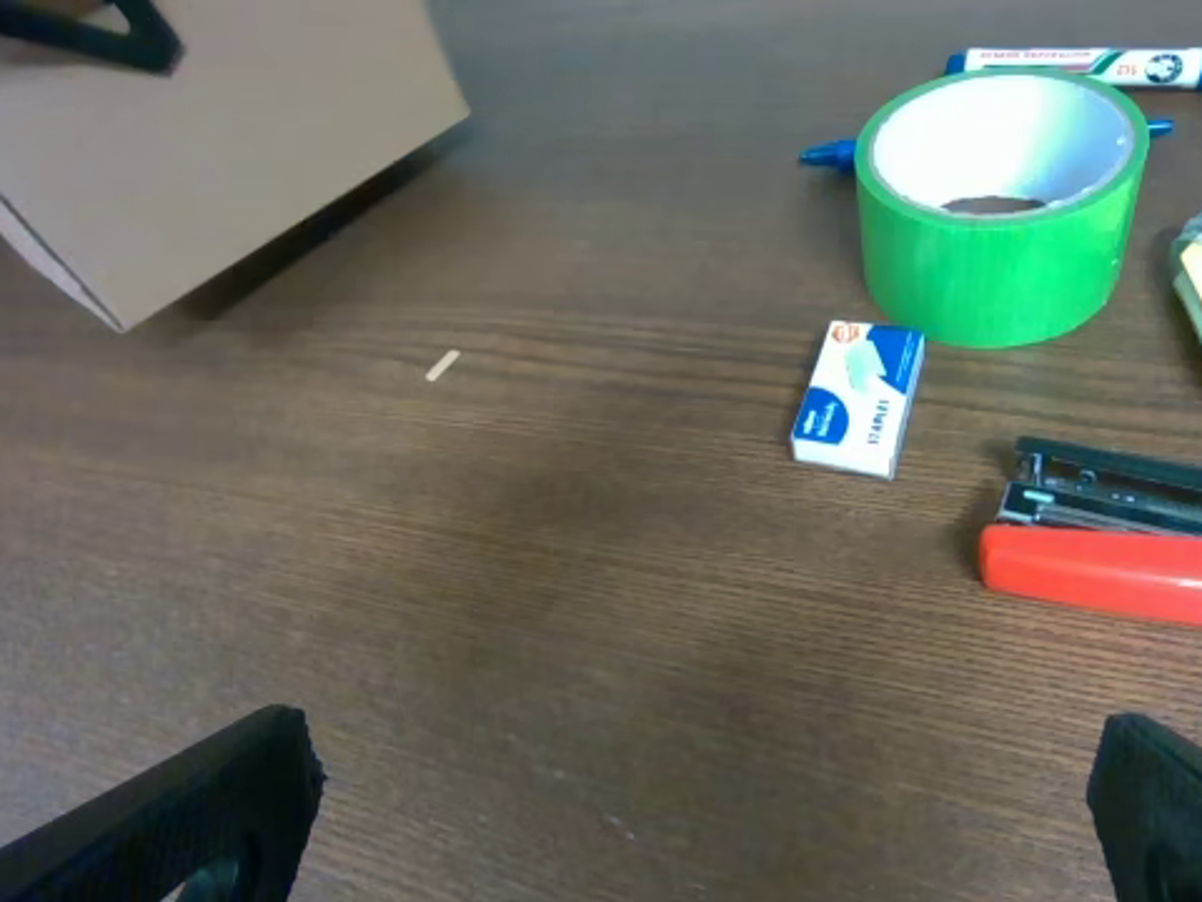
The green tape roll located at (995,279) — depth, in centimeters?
25.2 cm
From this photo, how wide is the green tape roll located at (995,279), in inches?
3.3 in
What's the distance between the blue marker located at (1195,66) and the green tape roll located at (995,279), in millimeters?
166 mm
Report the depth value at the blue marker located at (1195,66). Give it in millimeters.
325 mm
